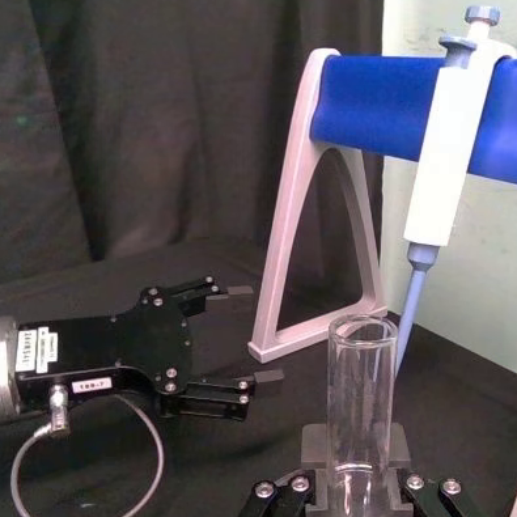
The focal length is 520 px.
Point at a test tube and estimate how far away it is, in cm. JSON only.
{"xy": [373, 371], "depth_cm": 13.3}
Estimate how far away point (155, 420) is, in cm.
41.5
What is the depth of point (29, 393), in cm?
28.3
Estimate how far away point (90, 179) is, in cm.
67.1
